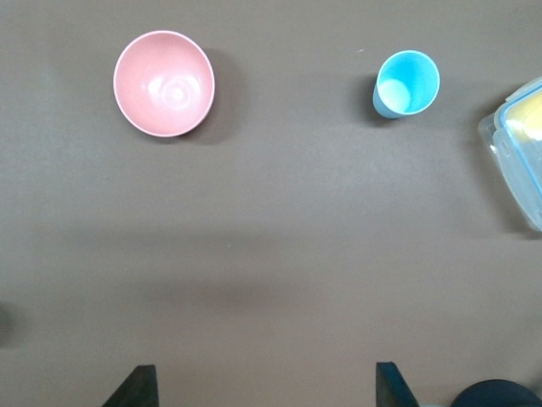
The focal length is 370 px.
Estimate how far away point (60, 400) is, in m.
0.600
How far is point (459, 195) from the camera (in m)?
0.549
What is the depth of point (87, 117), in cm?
54.7
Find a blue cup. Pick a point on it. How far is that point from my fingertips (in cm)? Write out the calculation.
Where the fingertips would meet: pixel (268, 368), depth: about 16.4 cm
Blue cup: pixel (406, 89), depth: about 52.6 cm
Ahead = object depth - fingertip depth = 52.6 - 16.4 = 36.2 cm
Right of the fingertips: about 17.4 cm
Down from the fingertips: about -26.4 cm
Total distance = sqrt(ahead^2 + right^2 + down^2) = sqrt(36.2^2 + 17.4^2 + (-26.4)^2) = 48.1 cm
